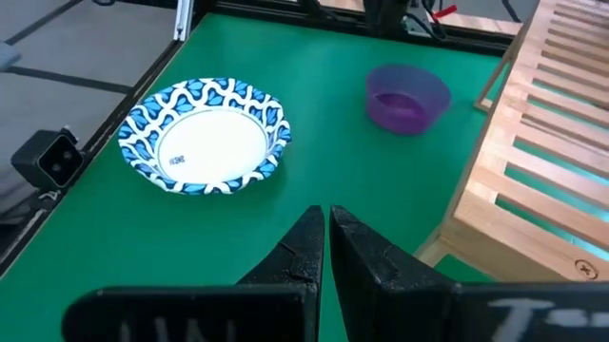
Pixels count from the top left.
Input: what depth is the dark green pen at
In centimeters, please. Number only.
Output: no dark green pen visible
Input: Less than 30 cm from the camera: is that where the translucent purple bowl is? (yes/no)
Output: no
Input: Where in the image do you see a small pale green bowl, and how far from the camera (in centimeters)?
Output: small pale green bowl not visible
